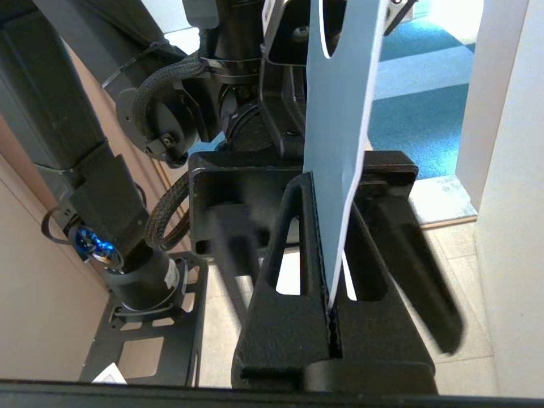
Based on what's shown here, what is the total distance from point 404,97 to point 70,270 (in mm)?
1629

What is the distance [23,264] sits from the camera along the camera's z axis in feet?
2.71

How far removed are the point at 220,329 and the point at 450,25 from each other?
7.687 feet

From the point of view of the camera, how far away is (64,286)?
3.074 ft

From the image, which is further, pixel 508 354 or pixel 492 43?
pixel 492 43

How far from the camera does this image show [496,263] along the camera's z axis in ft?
2.85

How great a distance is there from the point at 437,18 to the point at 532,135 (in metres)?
2.21

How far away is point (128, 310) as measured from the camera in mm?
498

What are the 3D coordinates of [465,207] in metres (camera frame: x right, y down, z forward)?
(0.643, 0.012, 1.196)

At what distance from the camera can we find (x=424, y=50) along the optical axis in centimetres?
216.5

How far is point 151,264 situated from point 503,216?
0.78m

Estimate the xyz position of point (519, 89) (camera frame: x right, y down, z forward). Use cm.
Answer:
(51.3, -23.7, 74.0)

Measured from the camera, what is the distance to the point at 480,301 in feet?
3.16

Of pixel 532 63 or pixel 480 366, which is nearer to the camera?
pixel 532 63

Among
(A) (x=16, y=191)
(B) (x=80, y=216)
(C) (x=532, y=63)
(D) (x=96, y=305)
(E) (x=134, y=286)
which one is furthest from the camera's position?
(D) (x=96, y=305)

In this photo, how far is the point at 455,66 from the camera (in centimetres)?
193.0

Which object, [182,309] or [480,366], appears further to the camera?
[480,366]

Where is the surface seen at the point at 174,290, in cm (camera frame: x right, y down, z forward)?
(-13.5, 12.0, 50.8)

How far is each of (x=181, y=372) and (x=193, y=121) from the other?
0.31 meters

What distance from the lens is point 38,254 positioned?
874 mm

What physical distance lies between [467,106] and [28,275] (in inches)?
51.13

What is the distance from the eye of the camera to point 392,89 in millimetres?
1914

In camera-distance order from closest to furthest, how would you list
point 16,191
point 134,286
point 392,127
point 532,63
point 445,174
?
point 134,286
point 532,63
point 16,191
point 445,174
point 392,127
